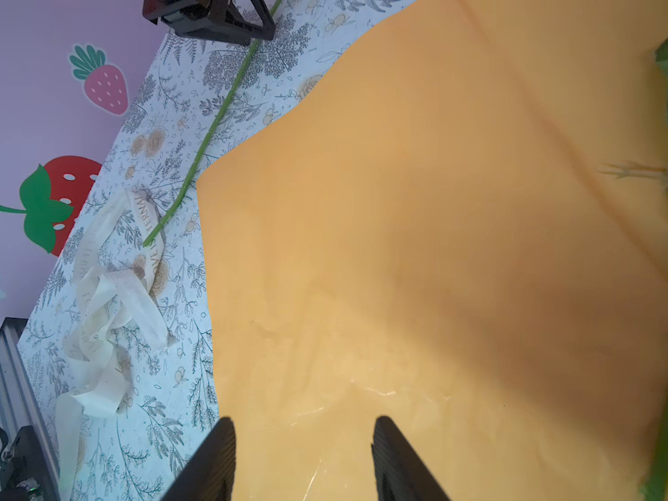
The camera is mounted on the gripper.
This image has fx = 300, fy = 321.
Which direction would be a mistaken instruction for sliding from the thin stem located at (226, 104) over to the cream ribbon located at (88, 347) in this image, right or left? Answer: right
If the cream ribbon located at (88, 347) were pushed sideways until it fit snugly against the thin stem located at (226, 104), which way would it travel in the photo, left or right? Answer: right
